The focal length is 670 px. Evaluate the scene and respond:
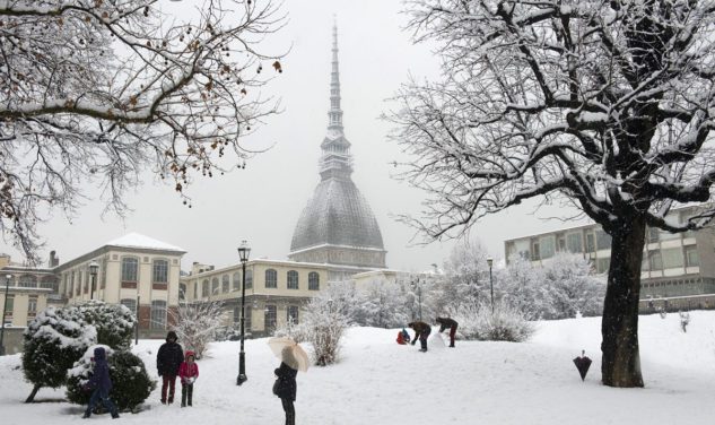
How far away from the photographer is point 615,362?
14133 mm

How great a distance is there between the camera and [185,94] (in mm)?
9805

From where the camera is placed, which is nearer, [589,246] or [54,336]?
[54,336]

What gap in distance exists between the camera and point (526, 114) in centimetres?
1523

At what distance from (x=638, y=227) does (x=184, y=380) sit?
401 inches

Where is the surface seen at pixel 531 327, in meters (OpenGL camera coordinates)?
(6.53, -4.30, -25.16)

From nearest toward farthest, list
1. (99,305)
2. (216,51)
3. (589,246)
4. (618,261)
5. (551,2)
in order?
(216,51) < (551,2) < (618,261) < (99,305) < (589,246)

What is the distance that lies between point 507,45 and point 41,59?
8.08m

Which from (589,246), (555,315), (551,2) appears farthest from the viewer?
(589,246)

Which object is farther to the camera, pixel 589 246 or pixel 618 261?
pixel 589 246

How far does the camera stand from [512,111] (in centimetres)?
1541

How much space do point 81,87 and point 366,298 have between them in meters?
61.9

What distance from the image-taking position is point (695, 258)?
69.4 m

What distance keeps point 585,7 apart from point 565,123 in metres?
2.26

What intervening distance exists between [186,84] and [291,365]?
499 cm

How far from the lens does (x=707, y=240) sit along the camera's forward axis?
227 feet

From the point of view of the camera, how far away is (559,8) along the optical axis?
39.7ft

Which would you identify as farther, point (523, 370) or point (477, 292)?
point (477, 292)

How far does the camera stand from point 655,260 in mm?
73375

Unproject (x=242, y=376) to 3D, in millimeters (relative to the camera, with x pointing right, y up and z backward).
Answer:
(-3365, -4800, -19578)

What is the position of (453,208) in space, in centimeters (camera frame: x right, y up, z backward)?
(217, 9, -1512)

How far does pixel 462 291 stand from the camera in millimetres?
60875

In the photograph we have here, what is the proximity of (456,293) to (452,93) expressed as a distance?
158 feet
